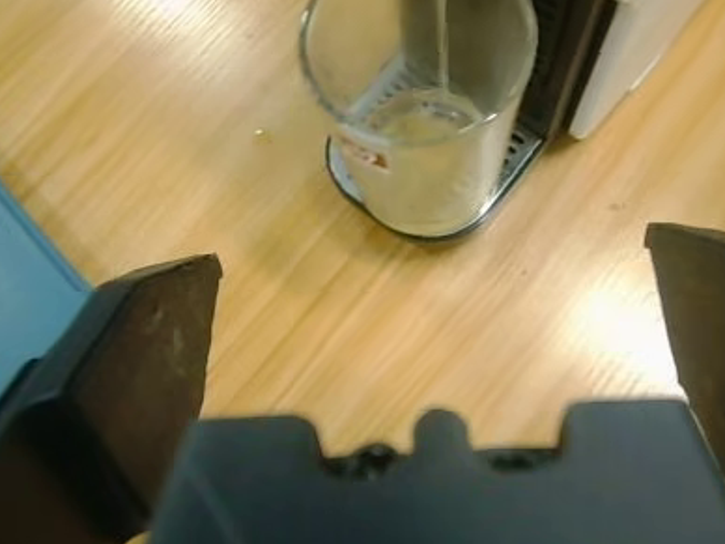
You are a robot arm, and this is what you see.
Prompt: For point x=314, y=215 and point x=449, y=200, which is farther from the camera?
Response: point x=314, y=215

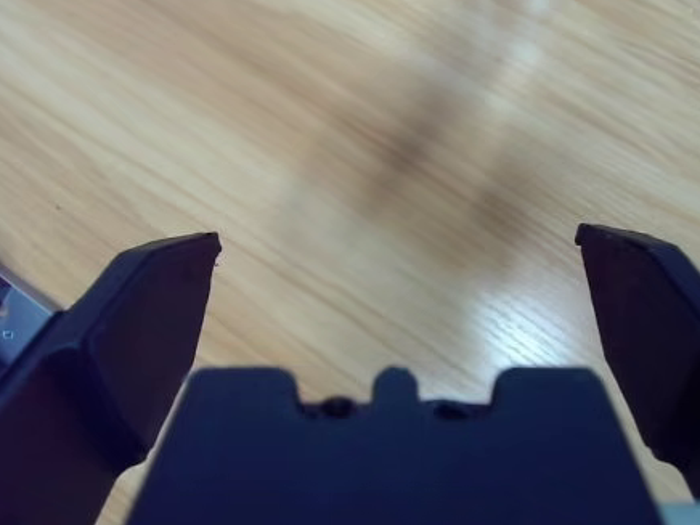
Prompt: For point x=405, y=15 and point x=116, y=32, which is farther from the camera?
Response: point x=116, y=32

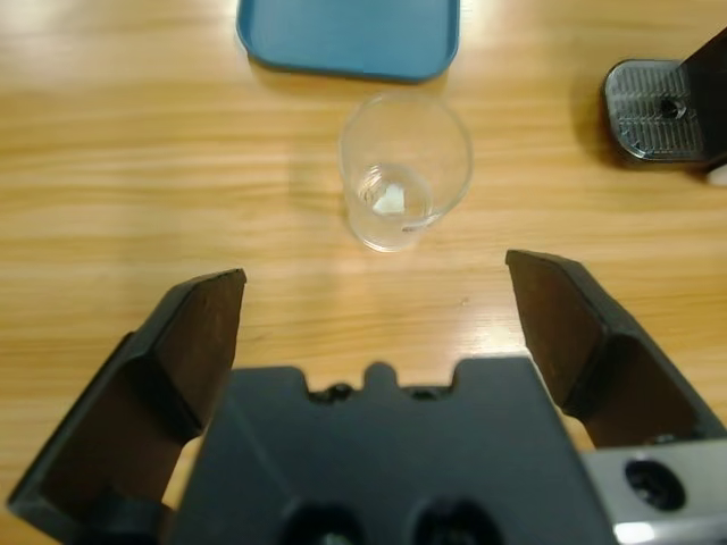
Prompt: For point x=372, y=248 and point x=195, y=411, which is farther from the camera?
Response: point x=372, y=248

